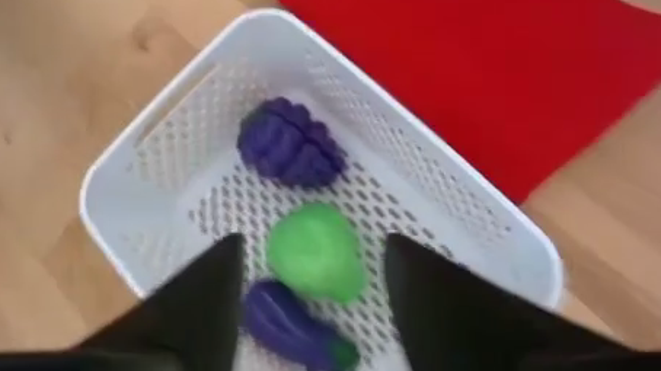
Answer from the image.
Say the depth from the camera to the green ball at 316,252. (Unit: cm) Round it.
24 cm
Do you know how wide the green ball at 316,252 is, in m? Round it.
0.05 m
